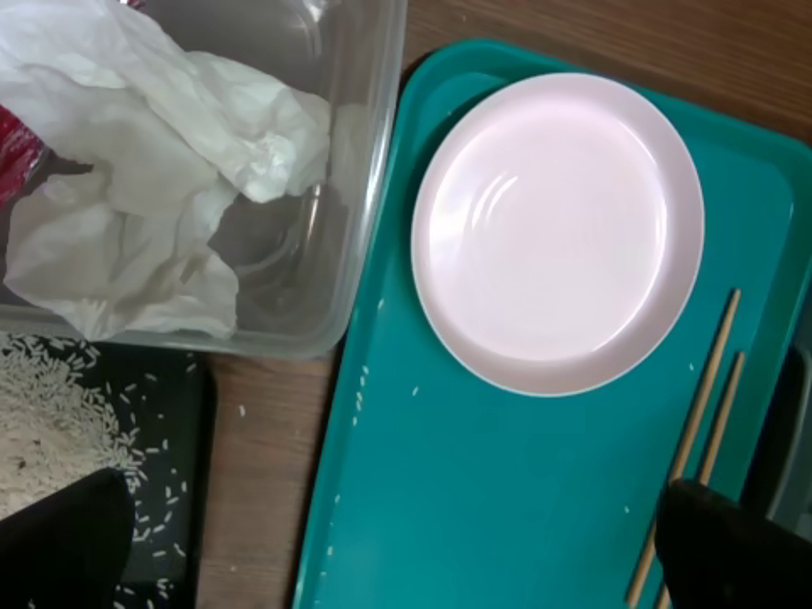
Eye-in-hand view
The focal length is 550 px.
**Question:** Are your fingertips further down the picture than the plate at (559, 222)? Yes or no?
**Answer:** Yes

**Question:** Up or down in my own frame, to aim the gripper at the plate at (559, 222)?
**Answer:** Down

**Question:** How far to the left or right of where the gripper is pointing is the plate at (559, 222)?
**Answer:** Right 0.098 m

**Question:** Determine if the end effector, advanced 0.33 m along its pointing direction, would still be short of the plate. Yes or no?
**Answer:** No

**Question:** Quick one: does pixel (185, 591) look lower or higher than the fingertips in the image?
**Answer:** Lower

